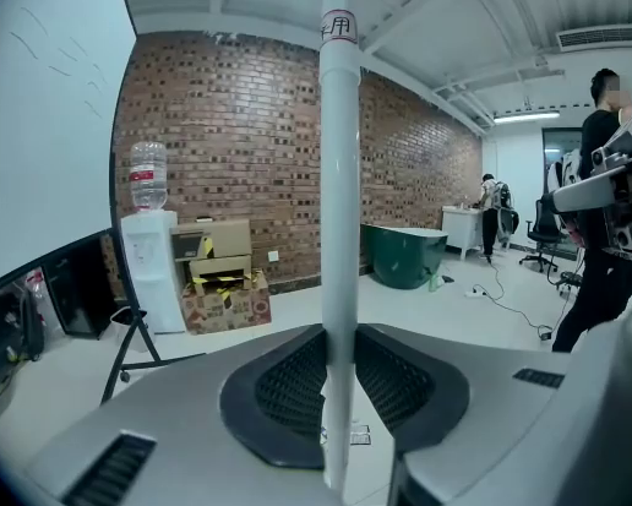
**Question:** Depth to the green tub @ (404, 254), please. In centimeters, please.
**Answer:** The green tub @ (404, 254) sits about 152.1 cm away.

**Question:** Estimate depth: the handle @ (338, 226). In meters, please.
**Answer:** The camera is 0.098 m from the handle @ (338, 226).

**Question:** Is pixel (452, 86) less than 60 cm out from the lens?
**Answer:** no

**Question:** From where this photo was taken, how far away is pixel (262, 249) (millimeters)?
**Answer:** It's roughly 1617 mm from the lens.

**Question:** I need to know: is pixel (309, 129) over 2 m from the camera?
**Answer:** no

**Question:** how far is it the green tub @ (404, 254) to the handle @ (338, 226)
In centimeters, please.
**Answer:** approx 161.7 cm

